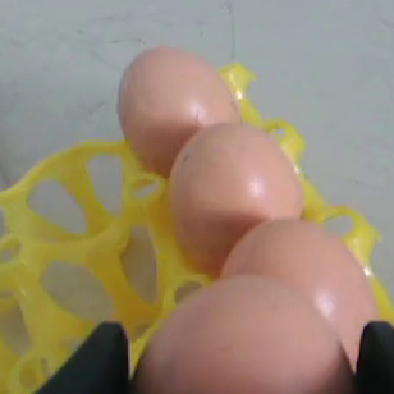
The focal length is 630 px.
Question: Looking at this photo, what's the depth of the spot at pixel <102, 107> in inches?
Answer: approx. 12.9 in

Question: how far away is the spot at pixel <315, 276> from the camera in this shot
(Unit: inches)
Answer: approx. 5.8 in

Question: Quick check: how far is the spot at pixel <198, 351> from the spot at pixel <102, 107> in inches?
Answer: approx. 9.6 in

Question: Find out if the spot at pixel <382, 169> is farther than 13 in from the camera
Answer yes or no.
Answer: no

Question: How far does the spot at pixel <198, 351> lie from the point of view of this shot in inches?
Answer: approx. 3.9 in

